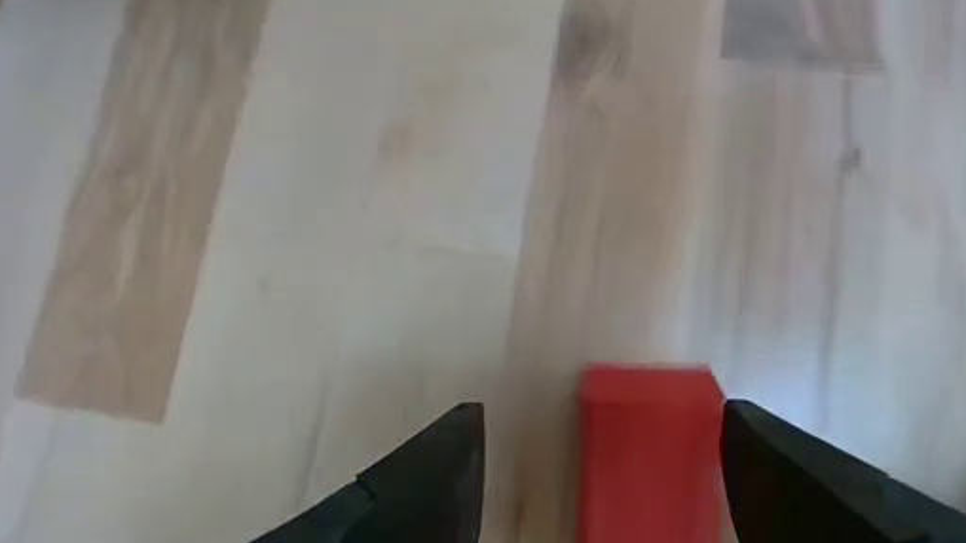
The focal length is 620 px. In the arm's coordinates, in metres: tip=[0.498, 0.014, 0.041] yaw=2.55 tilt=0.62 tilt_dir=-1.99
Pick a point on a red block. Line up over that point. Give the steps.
Red block: pixel (648, 504)
Where the gripper would land: (598, 436)
Offset right in the image ≈ 0.010 m
Offset up in the image ≈ -0.013 m
Image right, in the arm's axes = (cos(yaw), sin(yaw)) = (cos(2.55), sin(2.55)) = (-0.830, 0.558)
Image up, in the arm's axes = (-sin(yaw), cos(yaw)) = (-0.558, -0.830)
Move = offset right · image right + offset up · image up = 0.010 · (-0.830, 0.558) + (-0.013) · (-0.558, -0.830) = (-0.001, 0.016) m
Target = tip + move = (0.498, 0.014) + (-0.001, 0.016) = (0.497, 0.030) m
Distance to move = √((-0.001)² + 0.016²) = 0.016 m
Lined up before the move (within 0.02 m)? 0.016 < 0.02, so yes
